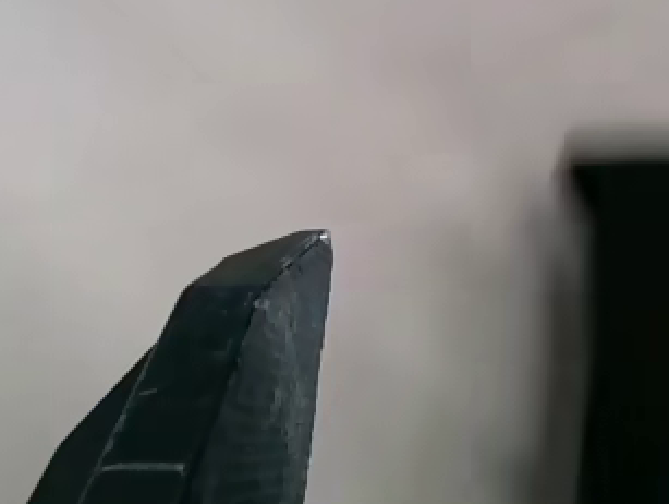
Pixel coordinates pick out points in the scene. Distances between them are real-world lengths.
Measured point to point, the point at x=234, y=402 and the point at x=256, y=337 are 0.7 cm apart.
The actual distance between the point at x=480, y=496 and the point at x=144, y=457 is close to 12.3 cm.
The camera is separated from the point at x=144, y=457 by 6.6 cm.
Going straight from the point at x=35, y=498 to the point at x=478, y=496 covers 12.4 cm.
Relative to the camera, the point at x=478, y=496 sits at a depth of 17.5 cm.
